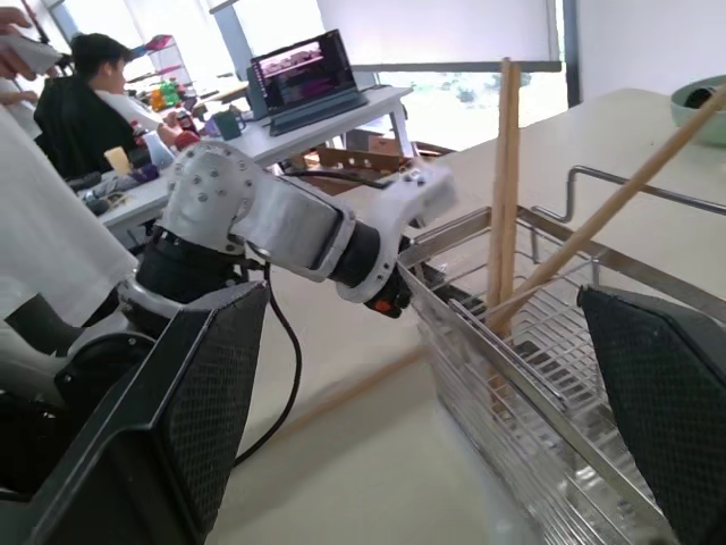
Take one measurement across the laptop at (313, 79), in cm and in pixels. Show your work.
True span ≈ 27.1 cm
Edge pixels: (264, 97), (349, 67)
Span in pixels = √((349 - 264)² + (97 - 67)²) = 90 px
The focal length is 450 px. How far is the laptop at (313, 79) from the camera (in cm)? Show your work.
Depth = focal length · true span / span in pixels = 450 · 27.1 / 90 = 135.5 cm
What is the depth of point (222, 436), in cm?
7.3
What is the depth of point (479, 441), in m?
0.296
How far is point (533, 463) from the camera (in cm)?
24.4
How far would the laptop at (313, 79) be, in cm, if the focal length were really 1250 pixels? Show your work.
Depth = focal length · true span / span in pixels = 1250 · 27.1 / 90 = 376.4 cm
